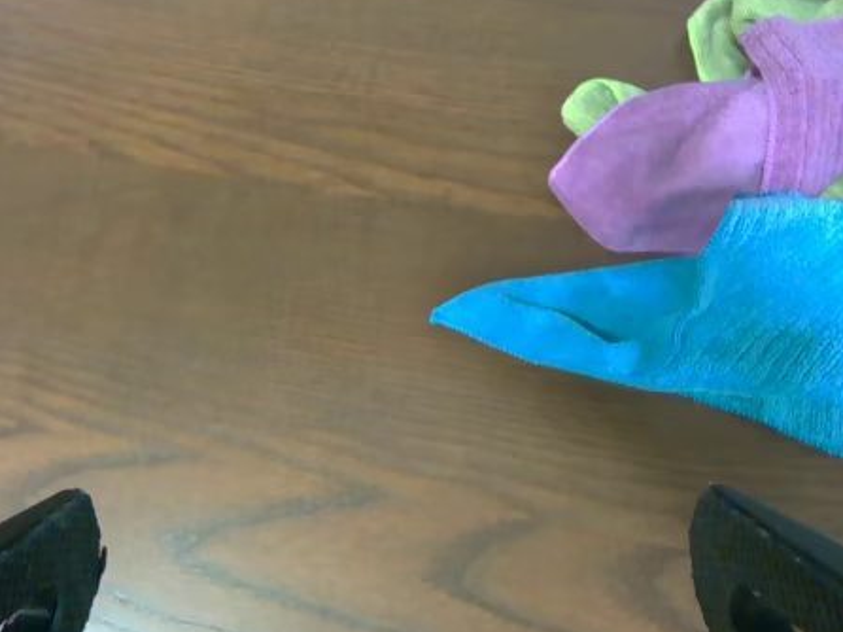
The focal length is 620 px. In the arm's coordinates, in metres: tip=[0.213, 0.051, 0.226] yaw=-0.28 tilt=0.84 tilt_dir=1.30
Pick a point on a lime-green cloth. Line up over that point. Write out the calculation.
Lime-green cloth: pixel (770, 19)
Spot straight below the gripper: (394, 567)
Gap right in the picture ≈ 0.225 m
Gap up in the picture ≈ 0.301 m
Picture right, in the arm's axes = (cos(yaw), sin(yaw)) = (cos(-0.28), sin(-0.28)) = (0.961, -0.276)
Picture up, in the arm's axes = (-sin(yaw), cos(yaw)) = (0.276, 0.961)
Move = gap right × picture right + gap up × picture up = 0.225 × (0.961, -0.276) + 0.301 × (0.276, 0.961) = (0.299, 0.227) m
Target = tip + move = (0.213, 0.051) + (0.299, 0.227) = (0.512, 0.278) m
Distance to move = √(0.299² + 0.227²) = 0.375 m
Lined up to begin with (within 0.02 m)? 0.375 ≥ 0.02, so no
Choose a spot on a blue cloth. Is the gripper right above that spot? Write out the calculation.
Blue cloth: pixel (770, 343)
Spot straight below the gripper: (394, 567)
Gap right in the picture ≈ 0.206 m
Gap up in the picture ≈ 0.113 m
Picture right, in the arm's axes = (cos(yaw), sin(yaw)) = (cos(-0.28), sin(-0.28)) = (0.961, -0.276)
Picture up, in the arm's axes = (-sin(yaw), cos(yaw)) = (0.276, 0.961)
Move = gap right × picture right + gap up × picture up = 0.206 × (0.961, -0.276) + 0.113 × (0.276, 0.961) = (0.229, 0.052) m
Target = tip + move = (0.213, 0.051) + (0.229, 0.052) = (0.442, 0.103) m
Distance to move = √(0.229² + 0.052²) = 0.235 m
Lined up (within 0.02 m)? 0.235 ≥ 0.02, so no
